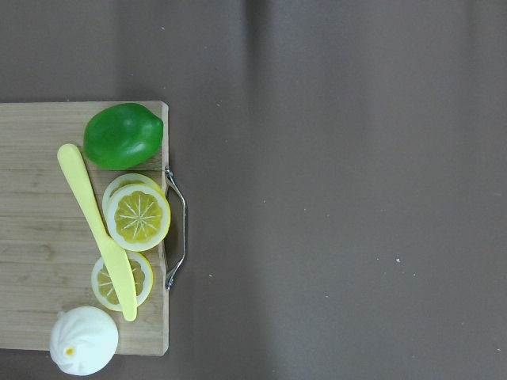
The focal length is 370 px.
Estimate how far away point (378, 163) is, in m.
0.341
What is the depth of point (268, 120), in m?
0.347
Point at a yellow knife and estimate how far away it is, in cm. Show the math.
Location: (73, 166)
Endpoints: (65, 144), (136, 312)
Span in pixels = sqrt((136 - 65)**2 + (312 - 144)**2) = 182 px
Real span ~ 16.9 cm
Depth = focal length * real span / span in pixels = 370 * 16.9 / 182 = 34.4 cm
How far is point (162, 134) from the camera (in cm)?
31.6
